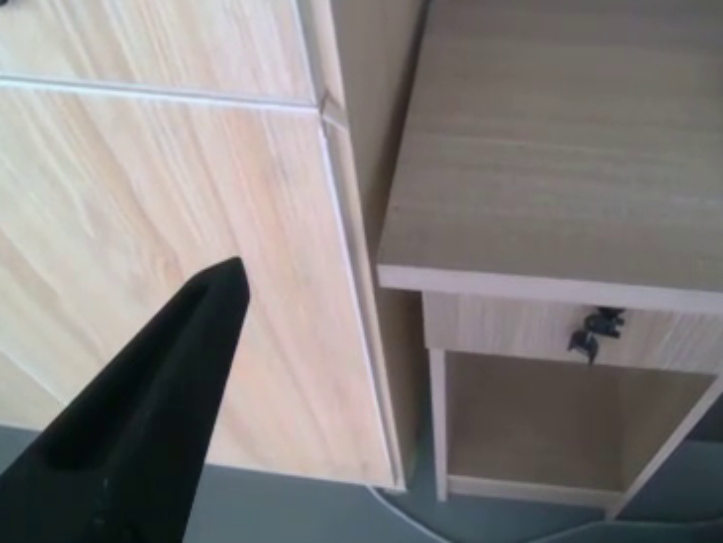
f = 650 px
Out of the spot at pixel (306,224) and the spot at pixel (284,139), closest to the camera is the spot at pixel (284,139).
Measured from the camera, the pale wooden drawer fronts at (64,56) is 17 inches away.
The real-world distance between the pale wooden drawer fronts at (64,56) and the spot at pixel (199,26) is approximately 4 inches.
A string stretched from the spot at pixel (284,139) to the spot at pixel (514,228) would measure 7 inches.
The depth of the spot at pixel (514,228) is 19 inches.
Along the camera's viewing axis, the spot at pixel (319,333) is 26 inches out.
